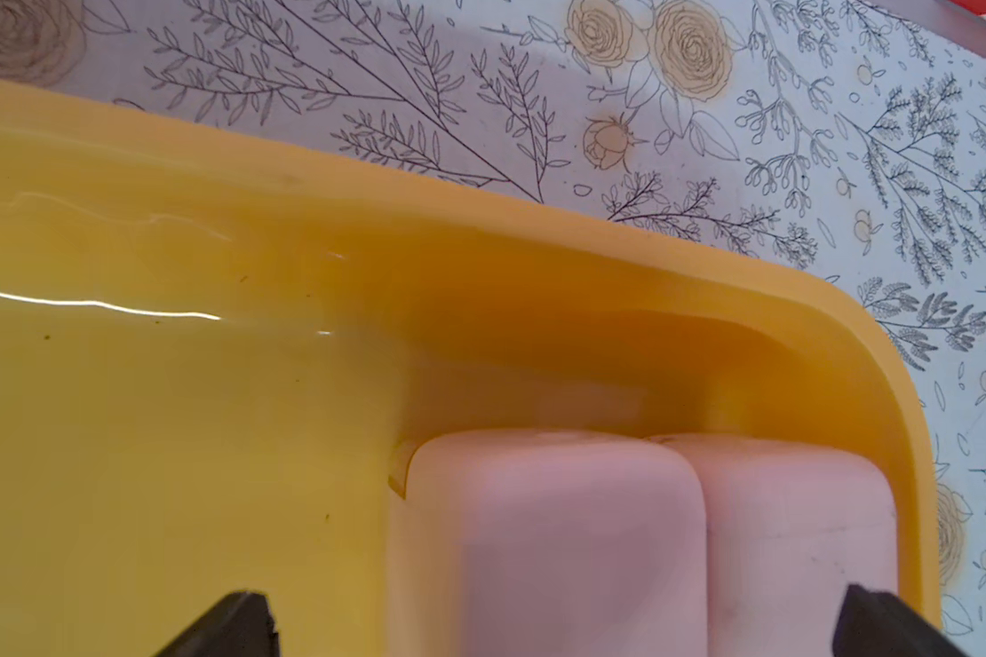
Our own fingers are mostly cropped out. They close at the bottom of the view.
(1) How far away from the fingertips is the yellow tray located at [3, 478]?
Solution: 13.5 cm
